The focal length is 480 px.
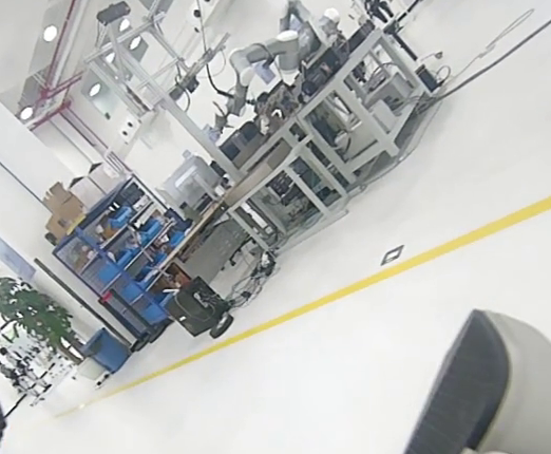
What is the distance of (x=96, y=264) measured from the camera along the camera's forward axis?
5.02m

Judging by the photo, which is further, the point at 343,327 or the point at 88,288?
the point at 88,288

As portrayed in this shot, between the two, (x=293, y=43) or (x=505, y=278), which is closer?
(x=505, y=278)

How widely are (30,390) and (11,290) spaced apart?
1.59m

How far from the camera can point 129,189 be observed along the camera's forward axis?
5274 mm

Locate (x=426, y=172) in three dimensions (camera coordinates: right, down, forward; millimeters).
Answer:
(940, -303, 3312)

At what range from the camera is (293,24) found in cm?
443.8

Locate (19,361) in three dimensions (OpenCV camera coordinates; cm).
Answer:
(-350.8, 183.6, 576.8)

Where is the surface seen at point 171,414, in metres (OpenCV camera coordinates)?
(-0.724, 1.305, 3.021)

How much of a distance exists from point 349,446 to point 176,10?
6.38m

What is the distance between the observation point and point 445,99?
4.30 metres

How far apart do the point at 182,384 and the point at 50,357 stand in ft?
10.31

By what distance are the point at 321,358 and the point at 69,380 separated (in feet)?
15.79

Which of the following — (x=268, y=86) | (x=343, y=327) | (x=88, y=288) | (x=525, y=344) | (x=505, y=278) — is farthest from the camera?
(x=88, y=288)

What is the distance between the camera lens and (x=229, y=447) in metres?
2.15

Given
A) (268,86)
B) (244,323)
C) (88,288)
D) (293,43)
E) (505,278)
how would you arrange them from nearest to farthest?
(505,278) → (244,323) → (293,43) → (268,86) → (88,288)

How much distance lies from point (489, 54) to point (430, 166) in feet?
5.06

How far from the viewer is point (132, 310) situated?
518.2 cm

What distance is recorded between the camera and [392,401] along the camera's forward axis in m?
1.68

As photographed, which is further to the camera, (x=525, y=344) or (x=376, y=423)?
(x=376, y=423)

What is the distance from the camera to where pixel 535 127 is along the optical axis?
8.837 ft

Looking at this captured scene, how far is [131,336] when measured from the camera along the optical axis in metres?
5.22

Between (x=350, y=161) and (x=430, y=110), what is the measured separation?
32.46 inches
